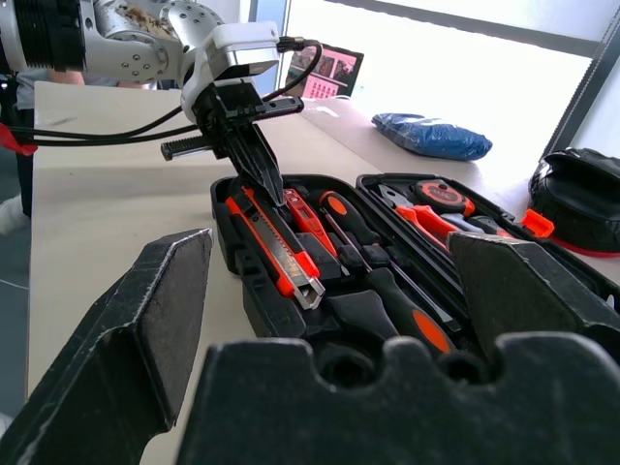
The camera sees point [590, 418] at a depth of 0.043 metres.
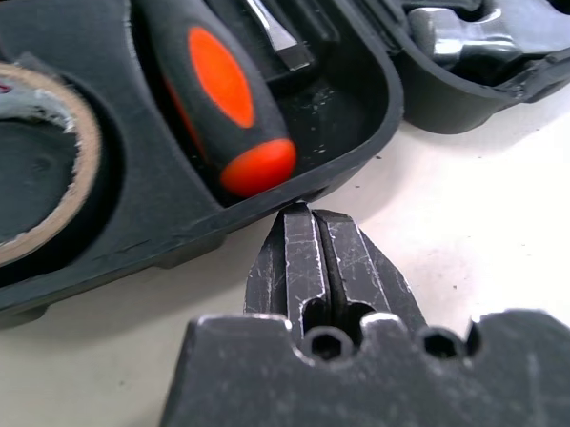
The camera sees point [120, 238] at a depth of 0.085 metres.
